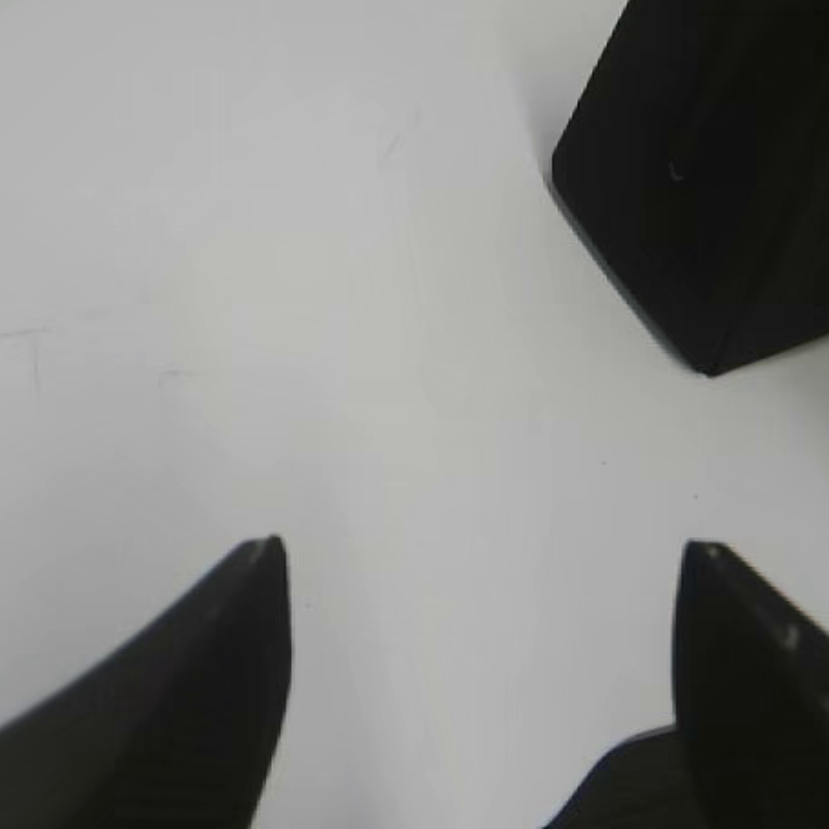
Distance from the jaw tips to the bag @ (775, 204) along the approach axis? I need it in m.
0.249
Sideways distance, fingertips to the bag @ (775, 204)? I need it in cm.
right by 11.5
